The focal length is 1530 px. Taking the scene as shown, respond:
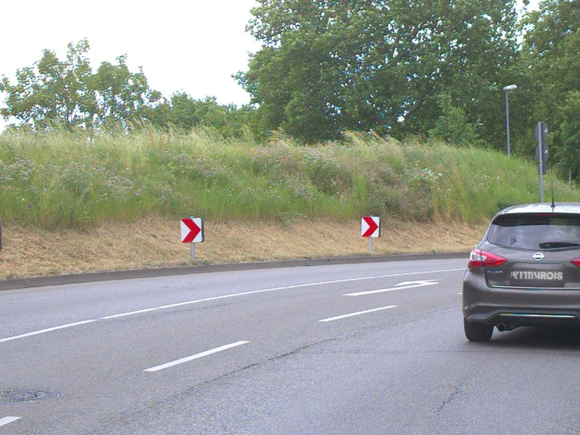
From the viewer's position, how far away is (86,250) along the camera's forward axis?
30.9 meters

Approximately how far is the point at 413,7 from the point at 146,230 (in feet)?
130

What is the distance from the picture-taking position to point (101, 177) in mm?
33800

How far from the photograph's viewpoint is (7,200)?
3062 centimetres

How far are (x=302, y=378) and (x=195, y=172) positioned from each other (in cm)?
2519

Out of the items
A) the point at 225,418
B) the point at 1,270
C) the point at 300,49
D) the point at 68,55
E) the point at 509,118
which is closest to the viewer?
the point at 225,418

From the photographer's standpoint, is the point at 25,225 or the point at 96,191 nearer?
the point at 25,225

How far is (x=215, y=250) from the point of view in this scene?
112 feet

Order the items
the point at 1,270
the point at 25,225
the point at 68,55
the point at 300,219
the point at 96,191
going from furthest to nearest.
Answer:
the point at 68,55
the point at 300,219
the point at 96,191
the point at 25,225
the point at 1,270

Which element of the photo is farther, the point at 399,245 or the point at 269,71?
the point at 269,71

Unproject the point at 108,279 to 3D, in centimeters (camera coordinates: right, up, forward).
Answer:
(-321, -108, 2699)

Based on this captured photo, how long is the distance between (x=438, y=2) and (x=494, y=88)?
5841 mm

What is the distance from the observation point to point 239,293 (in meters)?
23.9

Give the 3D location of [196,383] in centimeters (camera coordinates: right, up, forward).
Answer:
(-76, -135, 1251)

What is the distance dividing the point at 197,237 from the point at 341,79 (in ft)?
130

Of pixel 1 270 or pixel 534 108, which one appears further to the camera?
pixel 534 108

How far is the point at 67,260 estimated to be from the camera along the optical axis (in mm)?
29867

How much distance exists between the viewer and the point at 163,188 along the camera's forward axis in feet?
118

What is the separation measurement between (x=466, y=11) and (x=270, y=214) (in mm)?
35213

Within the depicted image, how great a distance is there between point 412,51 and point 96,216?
149ft

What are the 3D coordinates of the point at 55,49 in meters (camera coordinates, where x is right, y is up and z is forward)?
(-9.59, 6.84, 62.48)

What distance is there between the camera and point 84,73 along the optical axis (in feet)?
203

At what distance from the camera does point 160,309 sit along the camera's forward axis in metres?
20.5
